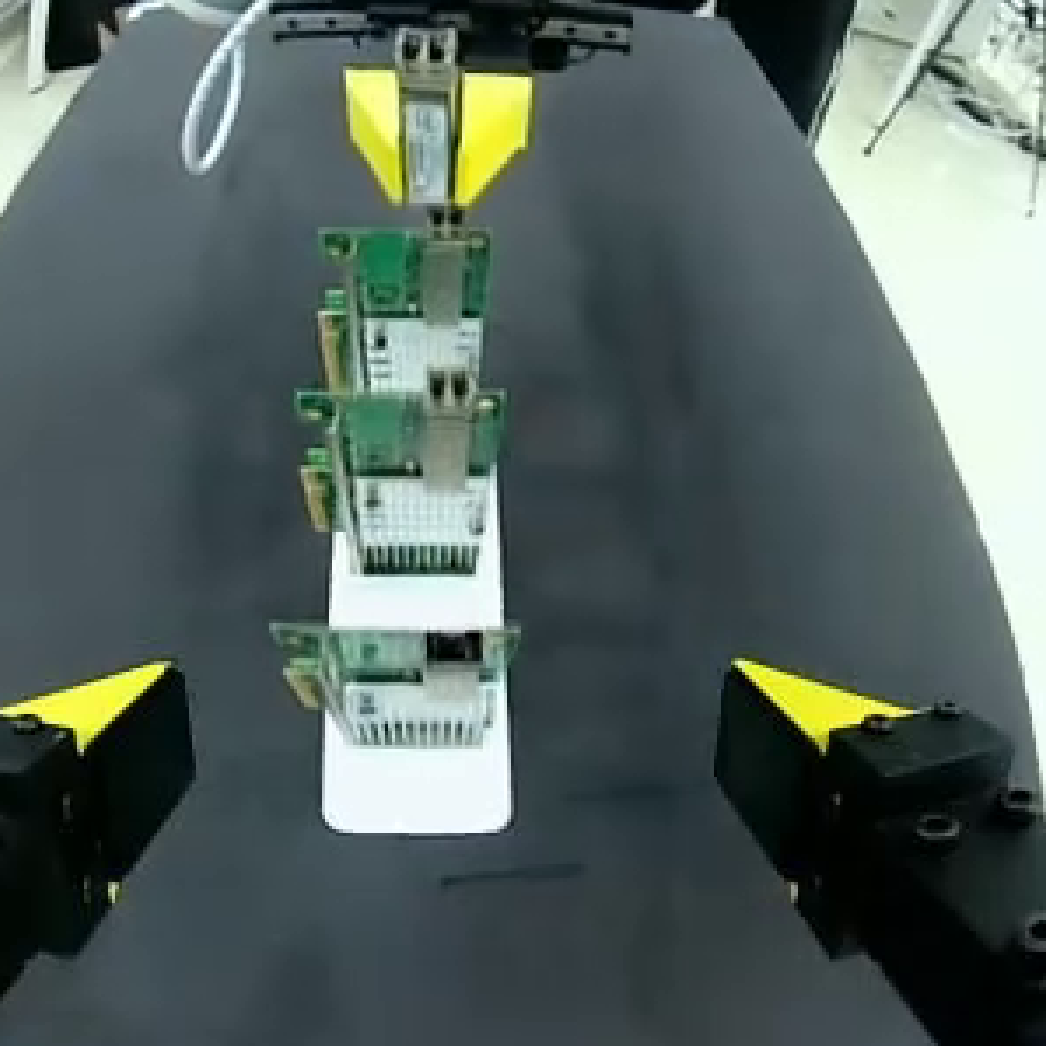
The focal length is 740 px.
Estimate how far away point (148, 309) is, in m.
0.44
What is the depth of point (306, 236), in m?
0.48
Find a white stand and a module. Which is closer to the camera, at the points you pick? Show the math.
White stand: at (376, 792), depth ≈ 28.3 cm
Module: at (400, 477), depth ≈ 25.4 cm
Comparison: 25.4 < 28.3
Closer: module
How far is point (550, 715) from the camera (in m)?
0.31
